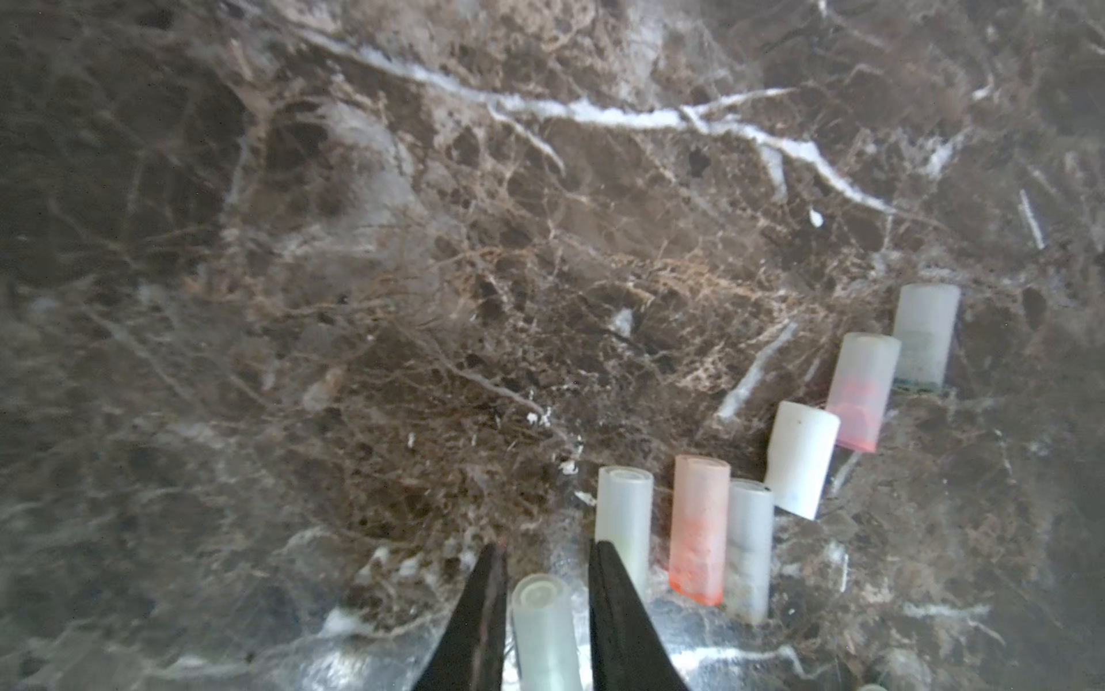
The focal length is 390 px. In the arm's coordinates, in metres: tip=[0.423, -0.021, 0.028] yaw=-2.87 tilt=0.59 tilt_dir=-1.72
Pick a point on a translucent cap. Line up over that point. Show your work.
Translucent cap: at (541, 627)
Where the gripper would land: (534, 538)
Gap right in the image ≈ 0.001 m
Gap up in the image ≈ -0.020 m
Image right, in the arm's axes = (cos(yaw), sin(yaw)) = (cos(-2.87), sin(-2.87)) = (-0.963, -0.268)
Image up, in the arm's axes = (-sin(yaw), cos(yaw)) = (0.268, -0.963)
Move = gap right × image right + gap up × image up = 0.001 × (-0.963, -0.268) + (-0.020) × (0.268, -0.963) = (-0.006, 0.019) m
New position = tip + move = (0.423, -0.021) + (-0.006, 0.019) = (0.417, -0.002) m
Length of the move = √((-0.006)² + 0.019²) = 0.01992 m
Lined up before the move (within 0.02 m)? 0.01992 < 0.02, so yes
